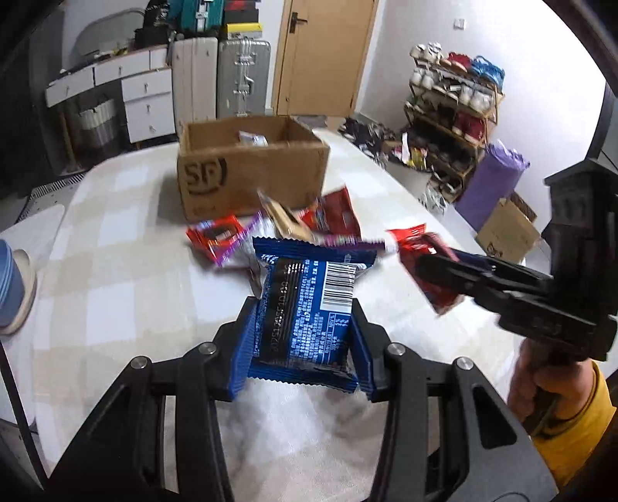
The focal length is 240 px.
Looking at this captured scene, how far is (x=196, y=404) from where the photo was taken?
0.160 feet

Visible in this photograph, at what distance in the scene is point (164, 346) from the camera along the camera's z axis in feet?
0.626

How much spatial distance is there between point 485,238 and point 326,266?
149.9cm

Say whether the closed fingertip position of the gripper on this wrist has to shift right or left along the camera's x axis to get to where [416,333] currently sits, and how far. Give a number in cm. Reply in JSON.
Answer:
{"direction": "right", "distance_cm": 13.2}

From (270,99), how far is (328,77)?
63.5 centimetres

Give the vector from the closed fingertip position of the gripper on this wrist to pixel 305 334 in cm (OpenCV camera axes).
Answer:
(0.0, 0.7, -2.8)

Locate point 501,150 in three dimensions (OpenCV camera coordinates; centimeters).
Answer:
(119.2, -56.3, 100.3)

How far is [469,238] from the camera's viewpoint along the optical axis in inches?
48.22

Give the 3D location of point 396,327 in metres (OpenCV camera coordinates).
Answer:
(0.106, 0.101, 0.254)

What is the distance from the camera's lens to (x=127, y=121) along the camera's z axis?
1.162m

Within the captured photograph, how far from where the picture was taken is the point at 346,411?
18.0 cm

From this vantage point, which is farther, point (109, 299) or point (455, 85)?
point (455, 85)

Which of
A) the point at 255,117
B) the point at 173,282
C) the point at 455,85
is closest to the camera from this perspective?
the point at 173,282

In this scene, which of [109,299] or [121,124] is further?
[121,124]

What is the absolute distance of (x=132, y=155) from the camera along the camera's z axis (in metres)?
0.437

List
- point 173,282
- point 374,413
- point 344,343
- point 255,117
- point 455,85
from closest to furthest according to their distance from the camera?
point 344,343
point 374,413
point 173,282
point 255,117
point 455,85

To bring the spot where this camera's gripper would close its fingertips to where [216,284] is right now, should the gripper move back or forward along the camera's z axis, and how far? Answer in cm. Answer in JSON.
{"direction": "forward", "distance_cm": 12.3}

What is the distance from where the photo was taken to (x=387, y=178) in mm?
528

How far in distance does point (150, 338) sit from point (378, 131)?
210.5 cm

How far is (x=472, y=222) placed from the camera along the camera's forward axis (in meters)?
1.315

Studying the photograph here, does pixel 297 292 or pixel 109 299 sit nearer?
pixel 297 292

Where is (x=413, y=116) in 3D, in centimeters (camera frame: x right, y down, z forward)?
(87.0, -102.7, 159.9)

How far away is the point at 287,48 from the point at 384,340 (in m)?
2.366

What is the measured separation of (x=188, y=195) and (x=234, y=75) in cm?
155.7

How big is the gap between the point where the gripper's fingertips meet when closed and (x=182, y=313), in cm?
16.6

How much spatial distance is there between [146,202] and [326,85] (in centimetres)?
234.2

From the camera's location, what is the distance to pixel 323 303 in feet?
0.357
